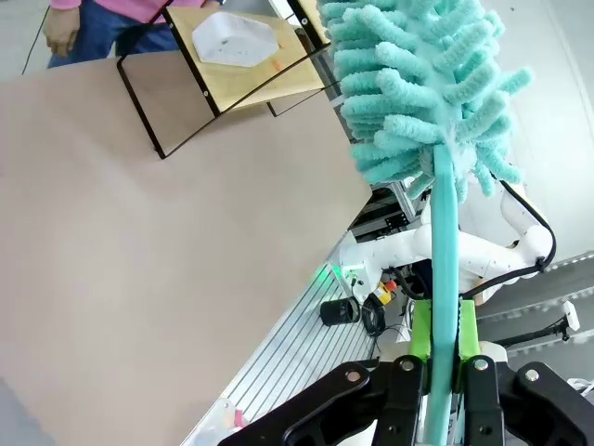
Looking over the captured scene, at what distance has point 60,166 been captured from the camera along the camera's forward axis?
1.218 feet

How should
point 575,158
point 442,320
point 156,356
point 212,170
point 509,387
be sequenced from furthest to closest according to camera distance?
point 575,158 → point 212,170 → point 156,356 → point 442,320 → point 509,387

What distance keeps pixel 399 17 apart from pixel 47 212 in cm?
43.6

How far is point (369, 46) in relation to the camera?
5.50 inches

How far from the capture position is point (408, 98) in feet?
0.391

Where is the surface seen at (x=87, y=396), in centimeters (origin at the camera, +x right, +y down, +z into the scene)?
(-26.9, 19.4, 32.5)

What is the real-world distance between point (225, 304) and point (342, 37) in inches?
21.93

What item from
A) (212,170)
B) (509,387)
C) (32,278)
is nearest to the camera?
(509,387)

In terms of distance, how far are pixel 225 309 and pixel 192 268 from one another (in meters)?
0.106

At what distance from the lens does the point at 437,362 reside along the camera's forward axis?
116 mm

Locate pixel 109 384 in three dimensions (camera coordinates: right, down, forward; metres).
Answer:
(-0.255, 0.188, 0.359)

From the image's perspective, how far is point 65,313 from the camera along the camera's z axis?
335mm

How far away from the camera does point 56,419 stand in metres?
0.273

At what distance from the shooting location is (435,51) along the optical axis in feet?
0.420

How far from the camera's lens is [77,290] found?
1.182 ft

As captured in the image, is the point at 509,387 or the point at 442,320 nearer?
the point at 509,387

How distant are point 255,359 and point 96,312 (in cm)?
36.6

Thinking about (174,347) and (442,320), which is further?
(174,347)

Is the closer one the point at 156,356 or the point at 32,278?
the point at 32,278

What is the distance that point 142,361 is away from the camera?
16.58 inches

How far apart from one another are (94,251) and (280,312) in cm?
48.3

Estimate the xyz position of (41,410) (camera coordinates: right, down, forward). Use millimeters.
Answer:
(-299, 193, 260)

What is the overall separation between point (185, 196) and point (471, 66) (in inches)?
22.13
